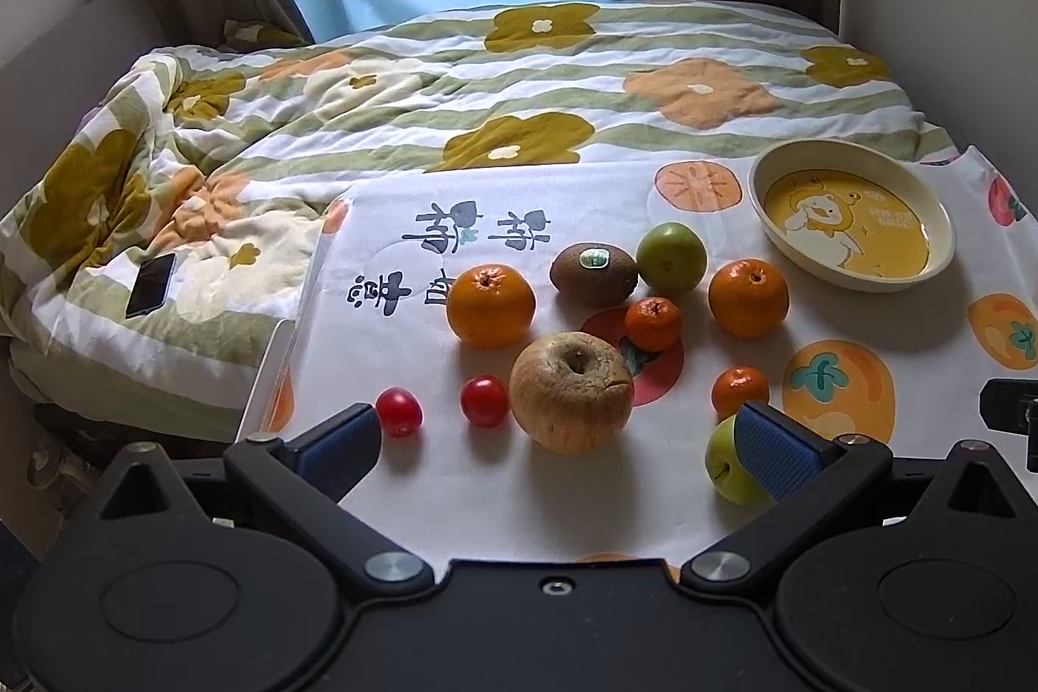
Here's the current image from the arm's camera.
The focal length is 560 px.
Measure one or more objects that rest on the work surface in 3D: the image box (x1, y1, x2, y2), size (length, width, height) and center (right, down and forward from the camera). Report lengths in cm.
large apple: [509, 332, 633, 454], [6.5, 6.2, 6.2], [3.2, 3.6, 32.7] cm
orange fruit: [708, 258, 789, 338], [5.7, 4.4, 4.4], [15.9, -2.6, 36.6] cm
orange fruit: [446, 264, 536, 348], [5.9, 4.4, 5.0], [-1.9, -2.3, 38.7] cm
orange fruit: [624, 297, 682, 353], [3.8, 2.8, 2.9], [9.2, -1.1, 37.4] cm
green apple: [636, 222, 707, 296], [4.8, 3.8, 4.8], [11.1, -5.7, 39.4] cm
brown kiwi: [550, 242, 638, 308], [6.2, 3.6, 3.7], [5.4, -4.7, 40.2] cm

